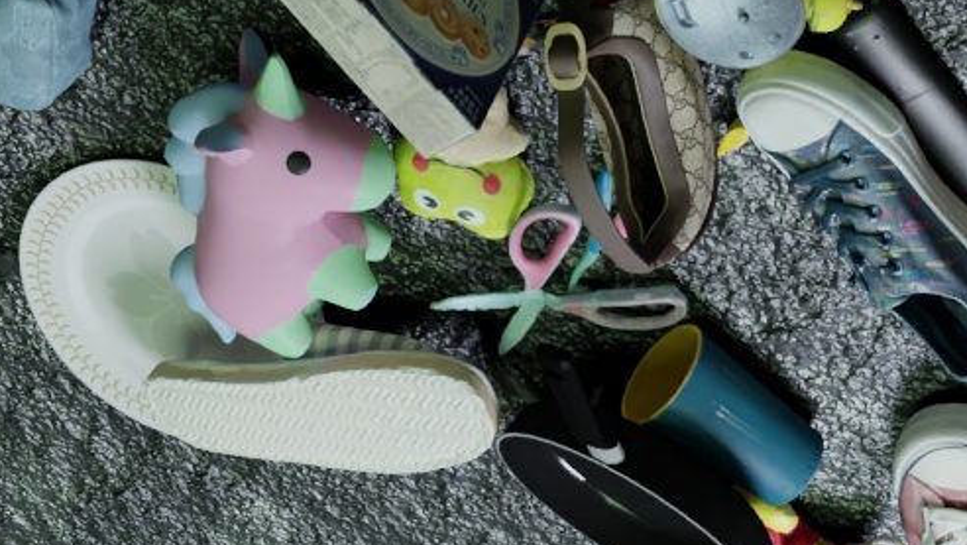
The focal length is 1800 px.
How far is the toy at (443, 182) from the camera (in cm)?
111.1
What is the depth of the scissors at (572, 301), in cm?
116.8
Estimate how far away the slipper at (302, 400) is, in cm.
125.1
